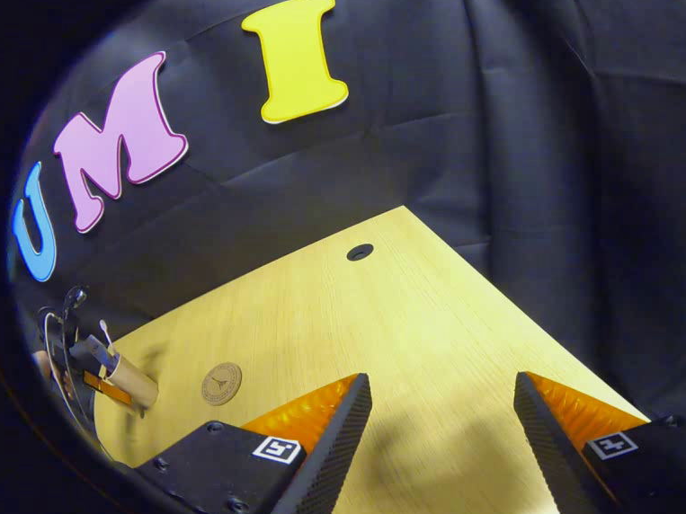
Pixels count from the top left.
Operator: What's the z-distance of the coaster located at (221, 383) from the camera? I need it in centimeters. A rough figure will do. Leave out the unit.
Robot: 37
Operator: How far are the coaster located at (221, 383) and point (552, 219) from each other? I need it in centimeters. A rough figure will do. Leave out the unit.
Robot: 67
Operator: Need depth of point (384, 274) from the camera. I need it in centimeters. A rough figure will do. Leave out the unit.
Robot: 46
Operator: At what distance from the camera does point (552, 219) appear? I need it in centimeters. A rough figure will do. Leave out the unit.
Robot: 45
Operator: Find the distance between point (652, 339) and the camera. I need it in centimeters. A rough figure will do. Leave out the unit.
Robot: 28
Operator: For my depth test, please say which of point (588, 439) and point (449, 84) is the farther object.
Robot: point (449, 84)
